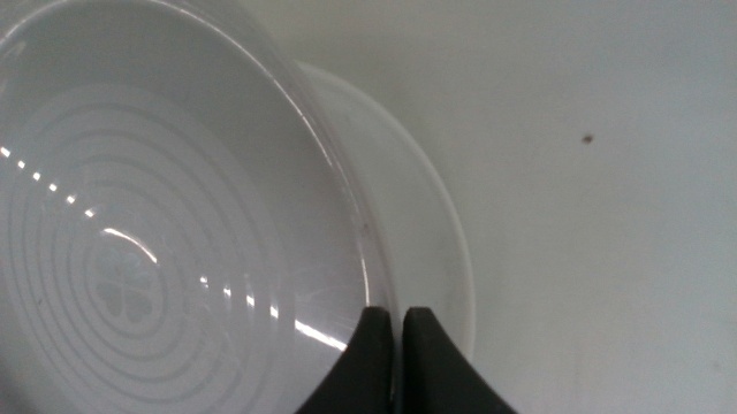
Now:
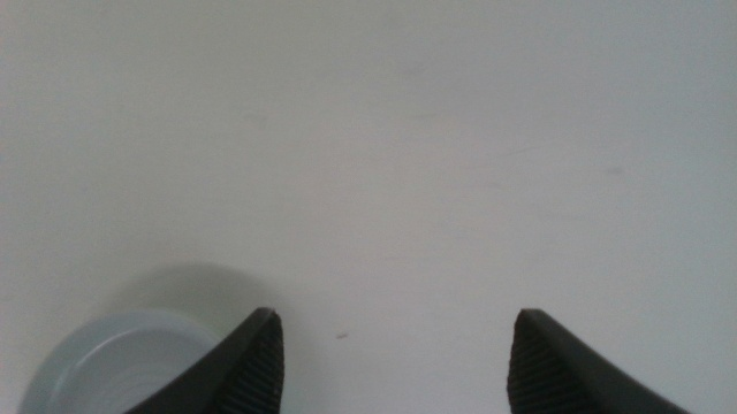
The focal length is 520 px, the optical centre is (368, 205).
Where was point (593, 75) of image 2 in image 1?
out of view
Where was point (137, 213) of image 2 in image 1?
out of view
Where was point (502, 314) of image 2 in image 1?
out of view
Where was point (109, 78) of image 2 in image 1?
out of view
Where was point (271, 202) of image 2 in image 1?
out of view
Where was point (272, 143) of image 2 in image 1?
out of view
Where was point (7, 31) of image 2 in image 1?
out of view
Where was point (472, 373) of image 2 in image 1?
out of view
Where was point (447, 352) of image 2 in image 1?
out of view
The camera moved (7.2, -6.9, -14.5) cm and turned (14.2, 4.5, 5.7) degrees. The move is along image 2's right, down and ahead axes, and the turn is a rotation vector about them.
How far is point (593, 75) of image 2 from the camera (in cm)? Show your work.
In image 1: out of view, so can't triangulate
Depth by eye ≈ 32.0 cm
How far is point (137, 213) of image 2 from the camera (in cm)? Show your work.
In image 1: out of view, so can't triangulate
Depth by eye ≈ 38.7 cm
